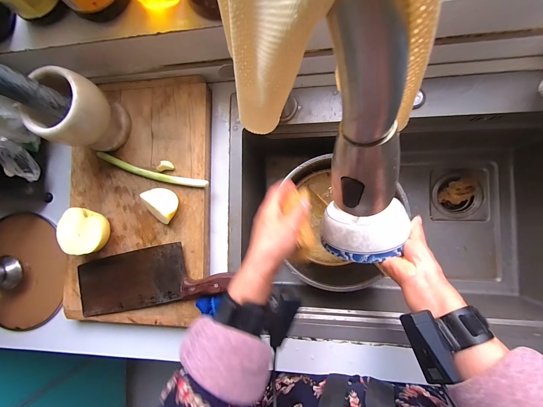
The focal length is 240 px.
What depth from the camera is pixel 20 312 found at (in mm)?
502

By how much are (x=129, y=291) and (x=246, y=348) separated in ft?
0.949

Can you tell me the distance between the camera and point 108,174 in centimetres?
47.1

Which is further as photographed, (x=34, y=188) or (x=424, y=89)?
(x=34, y=188)

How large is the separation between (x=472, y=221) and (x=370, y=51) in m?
0.693

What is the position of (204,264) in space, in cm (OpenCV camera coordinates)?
(-12.2, 11.1, 43.3)

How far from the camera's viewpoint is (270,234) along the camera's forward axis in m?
0.297

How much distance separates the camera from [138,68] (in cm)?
46.3

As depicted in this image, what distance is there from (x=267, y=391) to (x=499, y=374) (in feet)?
1.148

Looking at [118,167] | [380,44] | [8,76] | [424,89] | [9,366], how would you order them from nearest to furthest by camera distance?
1. [380,44]
2. [8,76]
3. [424,89]
4. [118,167]
5. [9,366]

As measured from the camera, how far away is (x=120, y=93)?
0.480 m

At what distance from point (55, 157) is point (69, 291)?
0.296 meters

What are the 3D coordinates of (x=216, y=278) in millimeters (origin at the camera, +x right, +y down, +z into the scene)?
(-92, 125, 397)

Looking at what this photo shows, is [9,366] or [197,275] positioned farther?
[9,366]

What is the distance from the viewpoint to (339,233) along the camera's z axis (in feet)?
1.273

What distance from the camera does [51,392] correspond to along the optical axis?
812 millimetres

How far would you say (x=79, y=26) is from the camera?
39.5 cm

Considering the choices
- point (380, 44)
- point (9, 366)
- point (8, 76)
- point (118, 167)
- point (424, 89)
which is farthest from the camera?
point (9, 366)

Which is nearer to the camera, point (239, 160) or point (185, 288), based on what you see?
point (185, 288)

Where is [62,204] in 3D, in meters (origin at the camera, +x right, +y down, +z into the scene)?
(-0.472, 0.004, 0.535)

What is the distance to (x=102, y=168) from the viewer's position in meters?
0.474

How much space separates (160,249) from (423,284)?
0.417m

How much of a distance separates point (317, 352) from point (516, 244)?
0.535 m
